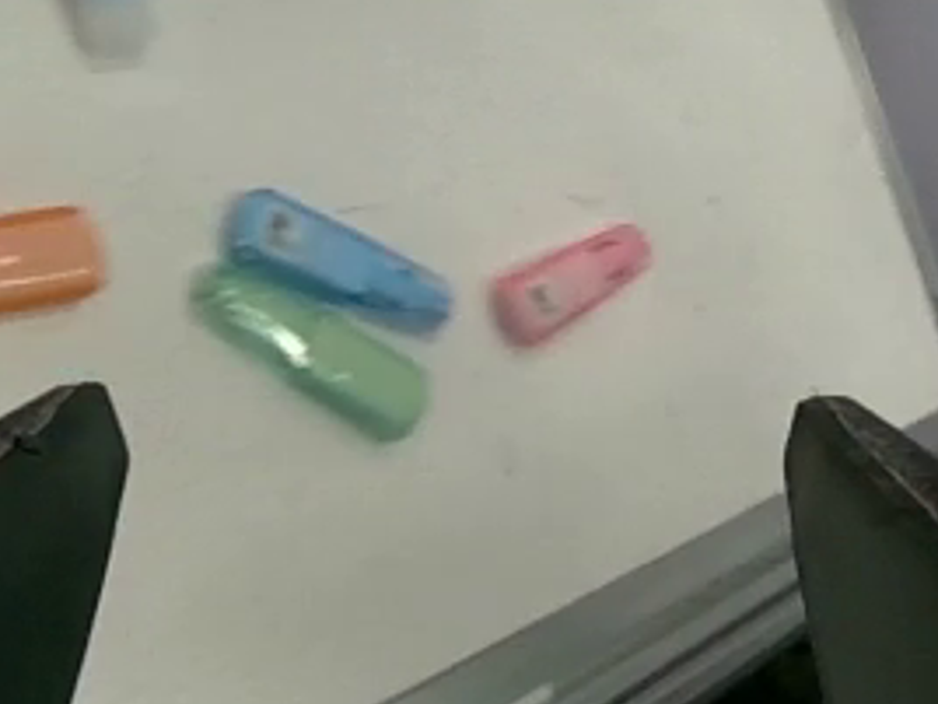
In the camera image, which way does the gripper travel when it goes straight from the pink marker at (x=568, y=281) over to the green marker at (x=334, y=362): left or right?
left

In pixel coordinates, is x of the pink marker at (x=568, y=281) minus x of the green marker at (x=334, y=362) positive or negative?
positive

